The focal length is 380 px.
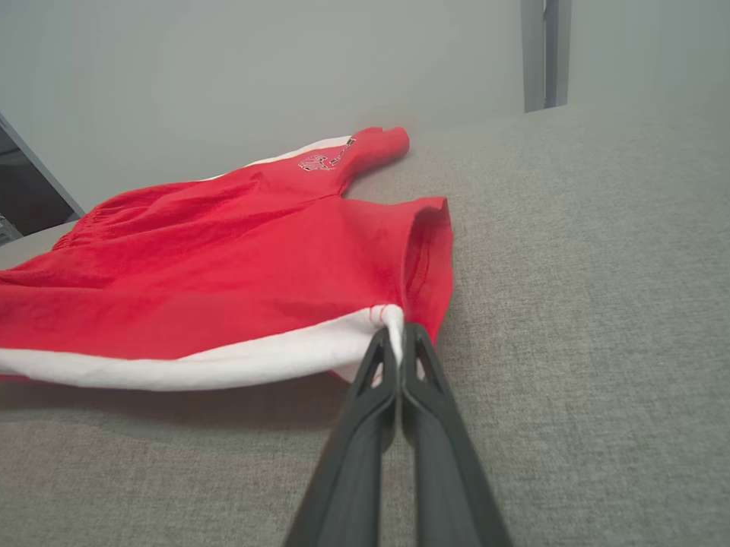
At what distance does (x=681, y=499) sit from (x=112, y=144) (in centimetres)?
93.6

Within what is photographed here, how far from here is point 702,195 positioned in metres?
0.19

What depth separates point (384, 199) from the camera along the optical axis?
0.27 meters

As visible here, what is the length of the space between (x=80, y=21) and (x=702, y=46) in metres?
0.97

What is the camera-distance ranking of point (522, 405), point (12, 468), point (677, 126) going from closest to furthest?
point (522, 405), point (12, 468), point (677, 126)

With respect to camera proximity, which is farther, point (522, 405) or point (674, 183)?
point (674, 183)

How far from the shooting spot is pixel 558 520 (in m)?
0.11

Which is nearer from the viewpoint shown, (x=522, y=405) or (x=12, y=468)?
(x=522, y=405)

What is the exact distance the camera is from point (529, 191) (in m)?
0.23

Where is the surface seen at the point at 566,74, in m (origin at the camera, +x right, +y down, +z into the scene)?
(0.318, -0.316, 0.569)

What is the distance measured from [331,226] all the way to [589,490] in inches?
6.32

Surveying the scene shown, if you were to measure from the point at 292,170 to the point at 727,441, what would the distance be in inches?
12.07

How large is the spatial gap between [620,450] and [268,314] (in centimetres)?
13.9

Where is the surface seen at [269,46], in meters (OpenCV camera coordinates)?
(-0.150, -0.359, 0.604)

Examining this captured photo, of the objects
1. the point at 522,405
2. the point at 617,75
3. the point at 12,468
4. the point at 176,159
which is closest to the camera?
the point at 522,405

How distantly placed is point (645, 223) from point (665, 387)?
0.313 feet

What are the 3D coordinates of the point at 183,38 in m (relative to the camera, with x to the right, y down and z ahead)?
(-0.287, -0.375, 0.613)

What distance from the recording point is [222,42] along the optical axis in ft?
2.00

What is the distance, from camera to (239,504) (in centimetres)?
14.2

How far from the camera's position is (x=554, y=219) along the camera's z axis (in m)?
0.20

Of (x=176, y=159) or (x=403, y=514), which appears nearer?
(x=403, y=514)

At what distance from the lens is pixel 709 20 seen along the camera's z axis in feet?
1.60

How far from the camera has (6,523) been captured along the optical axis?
0.17 m
